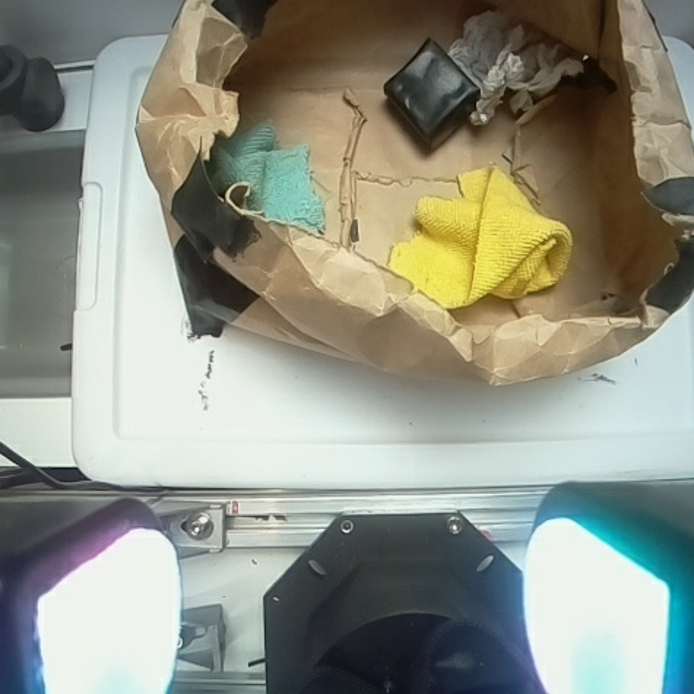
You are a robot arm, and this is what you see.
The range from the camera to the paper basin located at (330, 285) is 18 centimeters.
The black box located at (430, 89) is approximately 5 centimeters in width.
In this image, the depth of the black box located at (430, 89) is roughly 28 centimeters.
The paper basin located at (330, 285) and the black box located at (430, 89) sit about 17 centimeters from each other.
